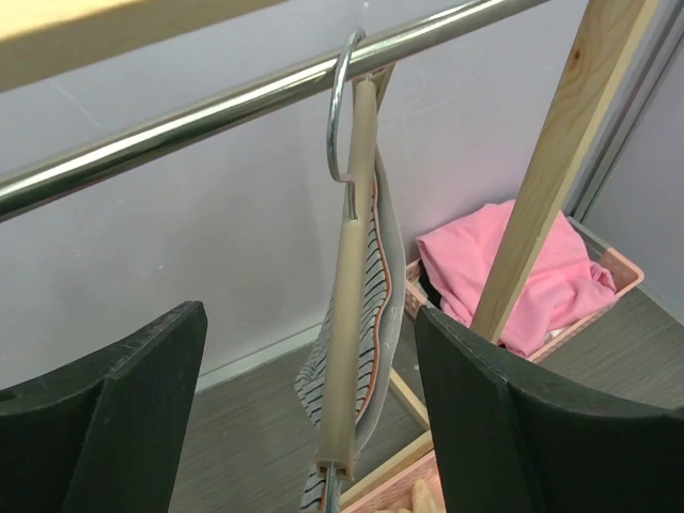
Input: The steel rail seen at [183, 112], left of the hand or right of it?
Output: left
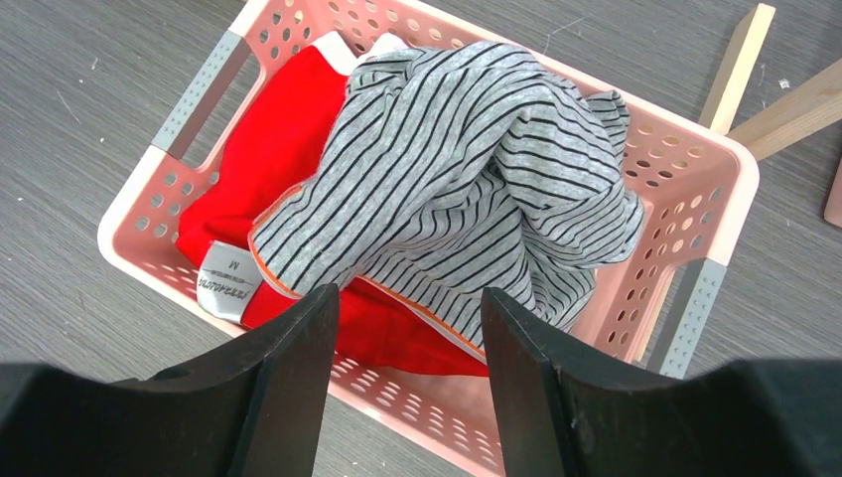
Input: The red cloth briefs seen at [268, 169], left of the hand or right of it?
Output: left
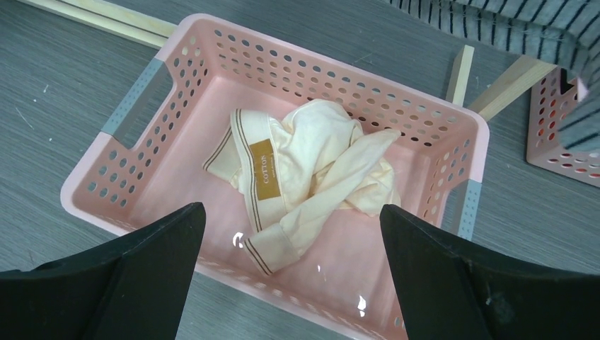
Input: The pink basket seen at [453, 120], left of the hand or right of it?
Output: right
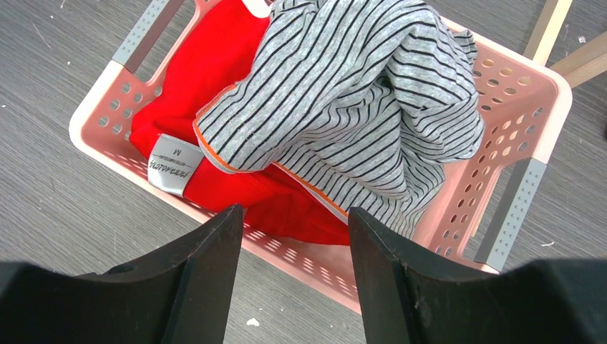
Input: The pink basket seen at [526, 107], left of the hand or right of it?
Output: right
